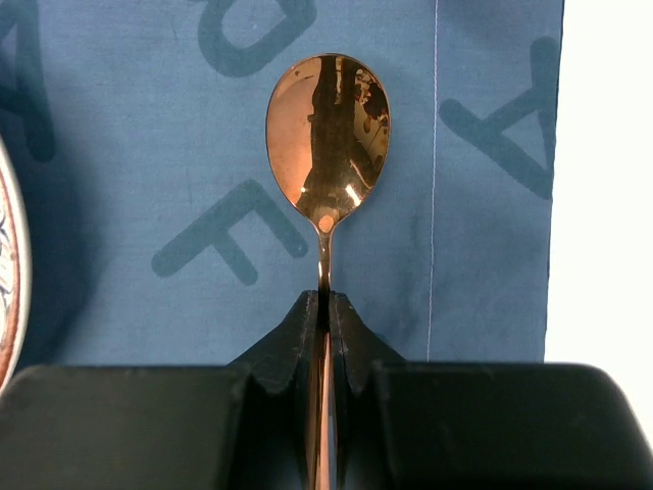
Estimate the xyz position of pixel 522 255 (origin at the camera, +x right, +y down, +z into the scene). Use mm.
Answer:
(83, 5, 165)

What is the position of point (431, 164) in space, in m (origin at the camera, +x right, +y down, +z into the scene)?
(0.043, -0.031, 0.159)

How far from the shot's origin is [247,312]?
0.167 metres

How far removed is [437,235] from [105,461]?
14.9cm

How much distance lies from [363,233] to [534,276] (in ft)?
0.243

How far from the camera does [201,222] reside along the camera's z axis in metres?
0.161

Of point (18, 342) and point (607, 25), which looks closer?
point (18, 342)

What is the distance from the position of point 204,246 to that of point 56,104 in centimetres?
7.8

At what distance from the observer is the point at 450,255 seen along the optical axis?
165mm

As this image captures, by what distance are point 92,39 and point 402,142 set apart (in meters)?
0.124

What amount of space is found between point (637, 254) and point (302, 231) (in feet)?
0.462

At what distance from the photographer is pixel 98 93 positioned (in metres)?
0.153

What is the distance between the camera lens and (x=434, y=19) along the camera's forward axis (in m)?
0.151

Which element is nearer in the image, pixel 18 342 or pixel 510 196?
pixel 18 342

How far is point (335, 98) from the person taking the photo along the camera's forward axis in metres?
0.127

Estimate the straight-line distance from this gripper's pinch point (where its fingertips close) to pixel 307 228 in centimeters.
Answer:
3.1

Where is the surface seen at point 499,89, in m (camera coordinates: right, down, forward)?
(0.069, -0.060, 0.155)

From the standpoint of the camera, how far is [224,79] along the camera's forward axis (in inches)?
6.02

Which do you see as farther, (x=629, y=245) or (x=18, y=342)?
(x=629, y=245)

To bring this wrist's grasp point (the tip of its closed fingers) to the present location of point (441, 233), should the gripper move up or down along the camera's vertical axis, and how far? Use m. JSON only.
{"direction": "up", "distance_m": 0.025}

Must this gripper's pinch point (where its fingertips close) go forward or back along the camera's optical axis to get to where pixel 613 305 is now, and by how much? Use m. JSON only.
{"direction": "forward", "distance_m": 0.021}

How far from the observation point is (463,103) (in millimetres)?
156

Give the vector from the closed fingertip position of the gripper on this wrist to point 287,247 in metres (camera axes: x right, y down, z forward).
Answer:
(-0.014, -0.019, 0.014)

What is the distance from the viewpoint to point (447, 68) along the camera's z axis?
15.4 cm

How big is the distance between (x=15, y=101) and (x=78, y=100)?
0.92 inches
